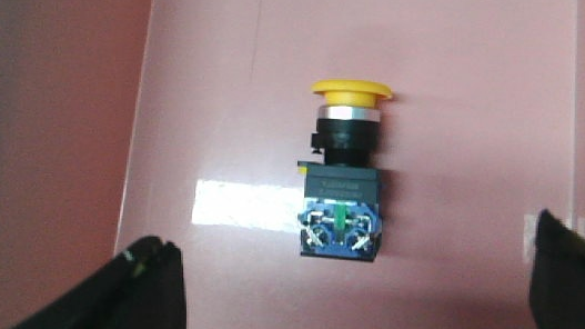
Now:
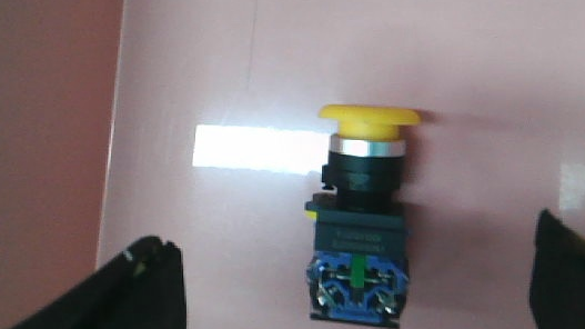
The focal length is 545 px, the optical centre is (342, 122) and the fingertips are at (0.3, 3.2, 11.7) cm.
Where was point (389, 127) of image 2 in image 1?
[367, 95]
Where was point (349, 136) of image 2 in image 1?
[334, 103]
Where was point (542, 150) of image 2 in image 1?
[496, 124]
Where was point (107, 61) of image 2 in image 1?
[134, 57]
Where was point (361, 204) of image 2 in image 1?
[343, 161]
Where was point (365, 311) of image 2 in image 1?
[345, 248]
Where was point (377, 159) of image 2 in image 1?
[357, 121]
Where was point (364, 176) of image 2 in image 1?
[346, 135]
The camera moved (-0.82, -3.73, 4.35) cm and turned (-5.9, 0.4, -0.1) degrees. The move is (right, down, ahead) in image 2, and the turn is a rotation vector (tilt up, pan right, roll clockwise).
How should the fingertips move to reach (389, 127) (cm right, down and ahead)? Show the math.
In image 1: (367, 95)
Lens distortion: small
With the camera's turn undone = (367, 95) rotated by (5.9, -0.4, 0.1) degrees = (364, 38)
Disparity in y = 38 - 127 = -89 px
Pixels from centre = 38 - 122 = -84 px
Depth = (focal length * move down - pixels from centre * move ahead) / disparity = (545 * (-3.73) - (-84) * 4.35) / (-89) = (-2032.85 - (-365.4)) / (-89) = -1667.45 / (-89) = 18.7 cm
Right of the camera = (x - centre x) * depth / focal length = (389 - 342) * 18.7 / 545 = 1.6 cm
Down from the camera = (y - centre y) * depth / focal length = (127 - 122) * 18.7 / 545 = 0.2 cm
Offset = (right, down, depth) - fingertips = (1.6, 0.2, 18.7) - (0.3, 3.2, 11.7) = (1.3, -3.0, 7.0) cm
Would the fingertips close on that exact spot? no
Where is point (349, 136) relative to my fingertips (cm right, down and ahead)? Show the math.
In image 1: (334, 103)
Lens distortion: small
With the camera's turn undone = (334, 103) rotated by (5.9, -0.4, 0.1) degrees = (330, 46)
Disparity in y = 46 - 136 = -90 px
Pixels from centre = 46 - 122 = -76 px
Depth = (focal length * move down - pixels from centre * move ahead) / disparity = (545 * (-3.73) - (-76) * 4.35) / (-90) = (-2032.85 - (-330.6)) / (-90) = -1702.25 / (-90) = 18.9 cm
Right of the camera = (x - centre x) * depth / focal length = (349 - 342) * 18.9 / 545 = 0.2 cm
Down from the camera = (y - centre y) * depth / focal length = (136 - 122) * 18.9 / 545 = 0.5 cm
Offset = (right, down, depth) - fingertips = (0.2, 0.5, 18.9) - (0.3, 3.2, 11.7) = (-0.1, -2.7, 7.2) cm
Would the fingertips close on that exact spot? no
